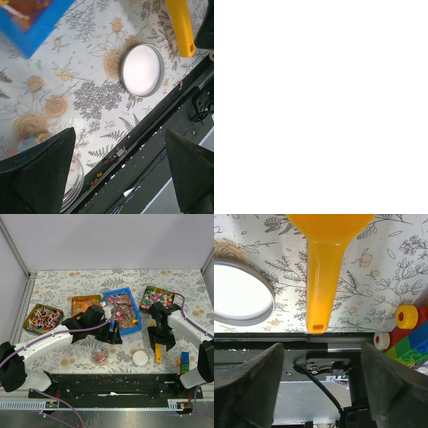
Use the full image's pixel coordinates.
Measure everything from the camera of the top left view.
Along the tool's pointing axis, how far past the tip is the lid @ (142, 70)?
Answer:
0.168 meters
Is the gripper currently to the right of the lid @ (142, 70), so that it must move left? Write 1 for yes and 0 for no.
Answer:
0
